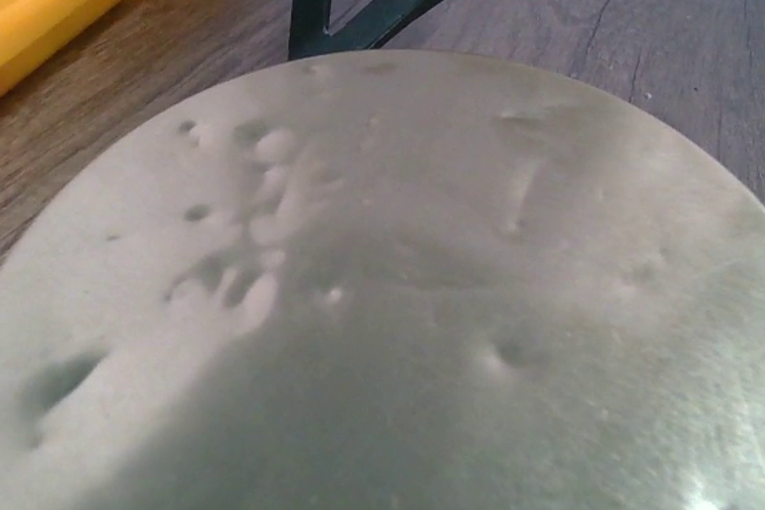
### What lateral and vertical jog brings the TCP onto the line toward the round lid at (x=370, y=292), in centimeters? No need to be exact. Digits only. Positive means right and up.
(0, 3)

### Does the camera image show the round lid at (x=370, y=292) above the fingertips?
yes

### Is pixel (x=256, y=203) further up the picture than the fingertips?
yes

